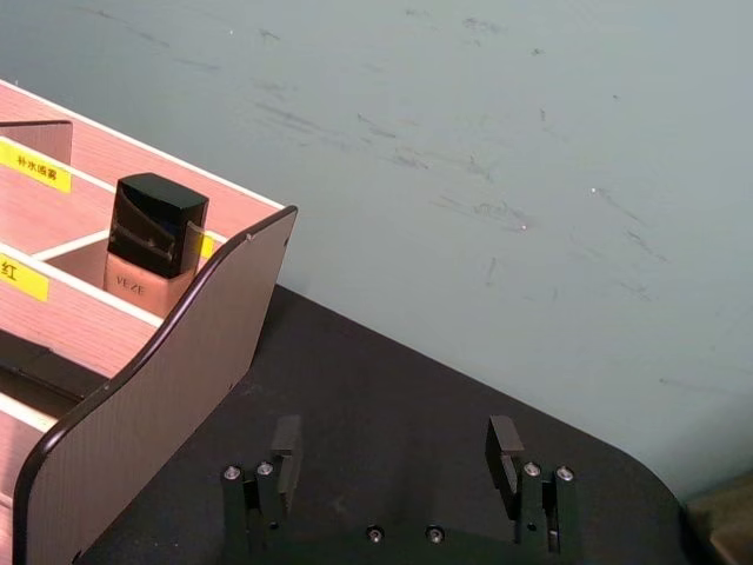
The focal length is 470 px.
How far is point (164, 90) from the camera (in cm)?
45.6
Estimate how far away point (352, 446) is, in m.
0.33
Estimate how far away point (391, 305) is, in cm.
47.2
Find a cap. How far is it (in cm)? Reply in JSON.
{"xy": [158, 214], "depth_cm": 22.2}
